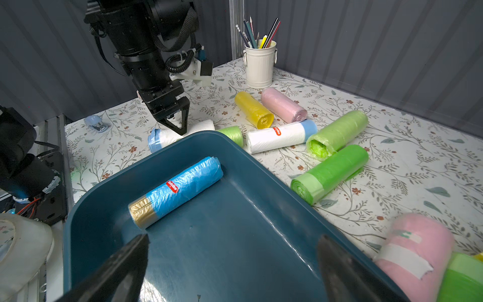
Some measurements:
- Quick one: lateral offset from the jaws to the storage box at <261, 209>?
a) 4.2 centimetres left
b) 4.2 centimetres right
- b) 4.2 centimetres right
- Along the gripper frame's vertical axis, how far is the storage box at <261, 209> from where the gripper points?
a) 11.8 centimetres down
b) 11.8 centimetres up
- a) 11.8 centimetres down
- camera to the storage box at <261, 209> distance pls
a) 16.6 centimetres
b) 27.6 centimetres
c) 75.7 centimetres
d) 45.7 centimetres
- b) 27.6 centimetres
